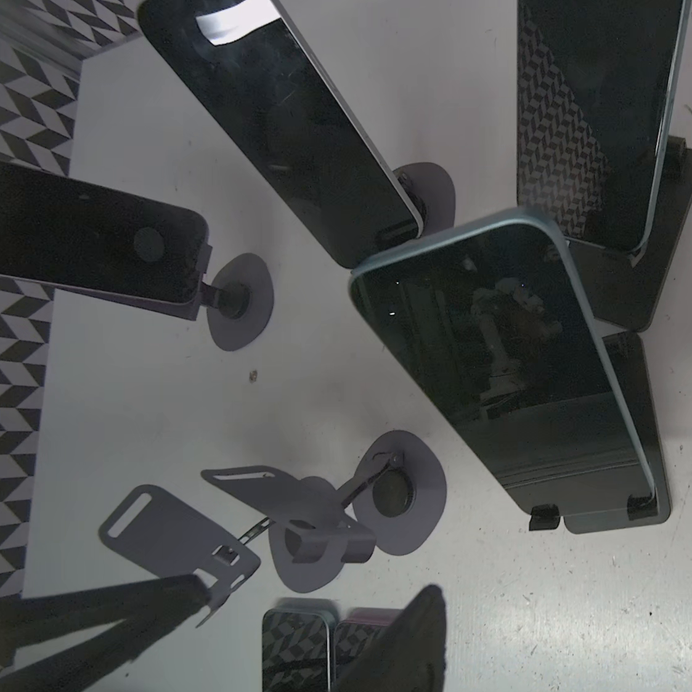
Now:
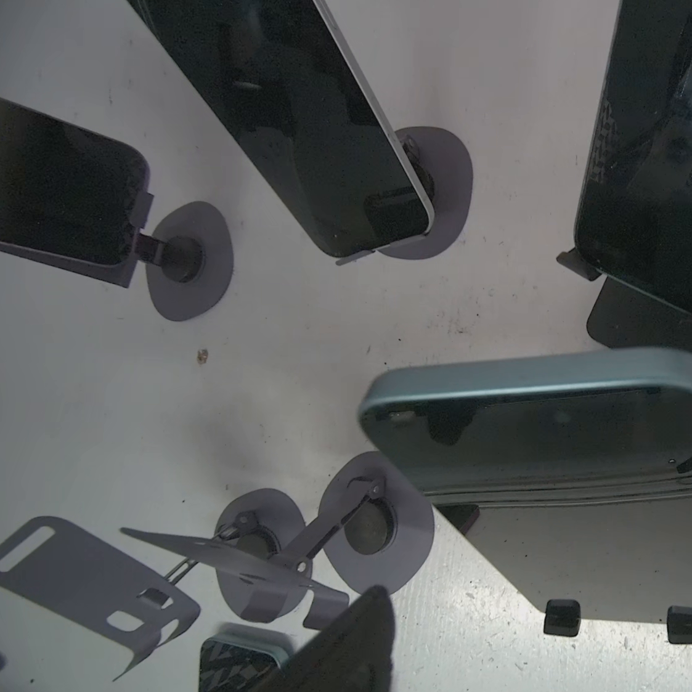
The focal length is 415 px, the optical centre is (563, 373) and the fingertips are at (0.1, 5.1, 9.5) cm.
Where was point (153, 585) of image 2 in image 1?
[226, 544]
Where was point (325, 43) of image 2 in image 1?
[329, 103]
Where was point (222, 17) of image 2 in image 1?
[258, 104]
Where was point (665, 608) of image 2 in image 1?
[626, 497]
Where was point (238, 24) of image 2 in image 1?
[270, 112]
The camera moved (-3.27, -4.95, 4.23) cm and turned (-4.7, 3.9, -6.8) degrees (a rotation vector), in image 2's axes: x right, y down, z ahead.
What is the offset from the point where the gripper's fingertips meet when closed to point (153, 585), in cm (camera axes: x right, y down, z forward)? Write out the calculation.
Same point in image 1: (226, 544)
Lens distortion: small
Without the rotation = (226, 544) rotated by (4.7, -3.9, 6.8) degrees = (169, 471)
Shift in y = 471 - 585 = -114 px
Pixels from centre = 471 - 373 = 98 px
Depth = (focal length * move down - pixels from centre * move ahead) / shift = (415 * (-4.95) - 98 * 4.23) / (-114) = (-2054.25 - 414.54) / (-114) = -2468.79 / (-114) = 21.7 cm
Right of the camera: about -21.7 cm
Down from the camera: about 10.3 cm
From the fingertips = (right, down, depth) - fingertips = (-21.7, 10.3, 21.7) - (0.1, 5.1, 9.5) = (-21.8, 5.2, 12.2) cm
Would closing now pinch that exact spot? no
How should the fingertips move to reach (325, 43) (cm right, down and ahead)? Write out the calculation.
Same point in image 1: (329, 103)
Lens distortion: small, but non-square pixels can throw off triangulation
Estimated depth: about 17.4 cm
Right of the camera: about -10.1 cm
Down from the camera: about -13.0 cm
From the fingertips = (right, down, depth) - fingertips = (-10.1, -13.0, 17.4) - (0.1, 5.1, 9.5) = (-10.2, -18.1, 7.9) cm
Would closing now pinch that exact spot? no
